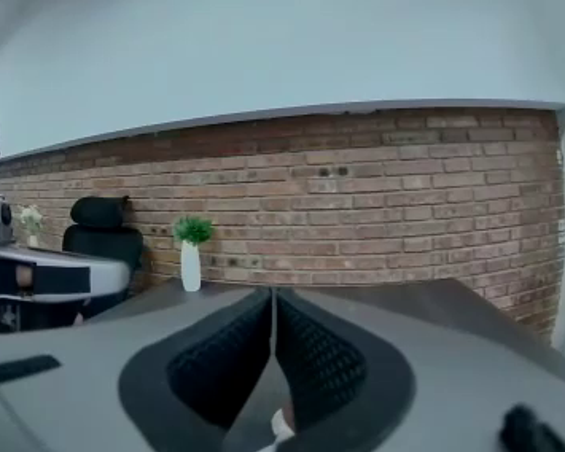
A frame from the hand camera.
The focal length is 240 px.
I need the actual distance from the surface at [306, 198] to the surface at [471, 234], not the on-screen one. Around 0.696 metres.
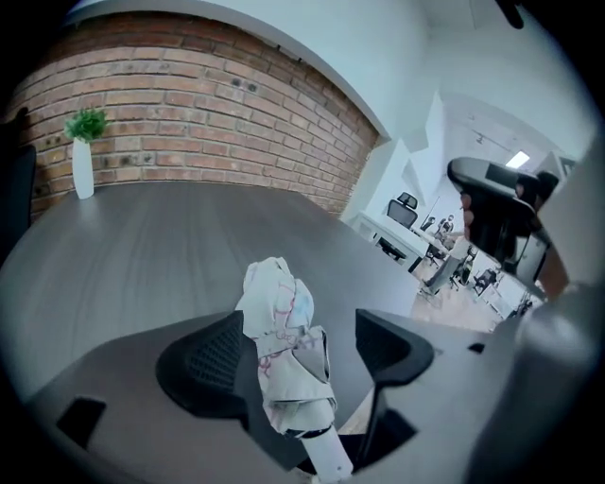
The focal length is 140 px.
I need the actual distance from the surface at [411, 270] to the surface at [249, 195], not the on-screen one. Around 3.027 metres.
